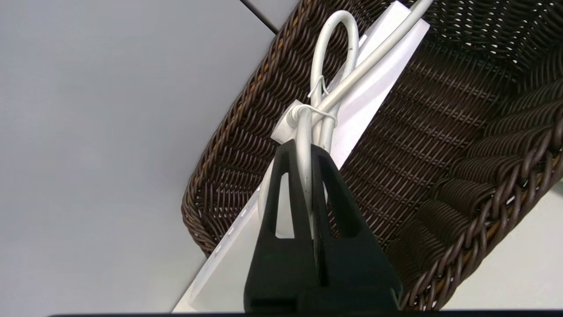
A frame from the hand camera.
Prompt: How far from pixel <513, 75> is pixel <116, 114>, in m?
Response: About 0.293 m

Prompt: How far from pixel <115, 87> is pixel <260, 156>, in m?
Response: About 0.145 m

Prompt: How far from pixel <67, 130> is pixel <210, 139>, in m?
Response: About 0.109 m

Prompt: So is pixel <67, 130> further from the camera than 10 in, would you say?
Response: No

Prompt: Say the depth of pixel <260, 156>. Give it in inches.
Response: About 11.2 in

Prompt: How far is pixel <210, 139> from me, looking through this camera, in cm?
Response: About 25.6 cm

